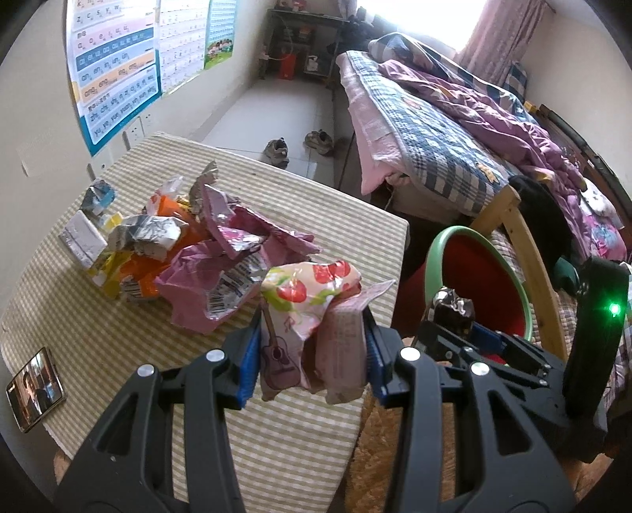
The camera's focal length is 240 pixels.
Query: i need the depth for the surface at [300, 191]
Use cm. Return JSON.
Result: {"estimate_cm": 37.0}
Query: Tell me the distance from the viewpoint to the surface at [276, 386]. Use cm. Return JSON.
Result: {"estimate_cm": 9.3}
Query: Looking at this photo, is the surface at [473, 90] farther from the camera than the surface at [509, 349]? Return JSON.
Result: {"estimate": true}
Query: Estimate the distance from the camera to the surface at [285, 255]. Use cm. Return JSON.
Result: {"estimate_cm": 26.2}
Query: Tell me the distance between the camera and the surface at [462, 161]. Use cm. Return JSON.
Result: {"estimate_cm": 48.0}
